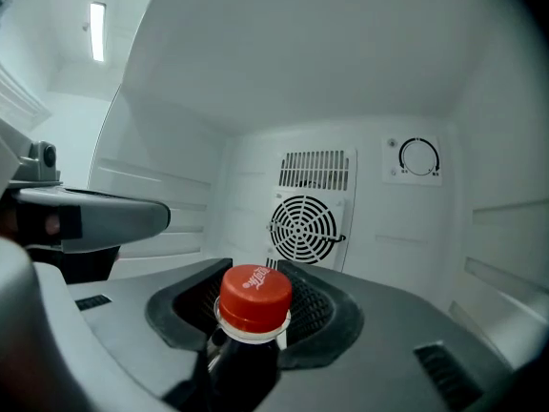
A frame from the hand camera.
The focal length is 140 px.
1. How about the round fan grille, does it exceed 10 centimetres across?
No.
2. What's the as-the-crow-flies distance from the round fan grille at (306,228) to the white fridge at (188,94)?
~21.4 centimetres.
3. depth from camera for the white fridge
~14.9 centimetres.
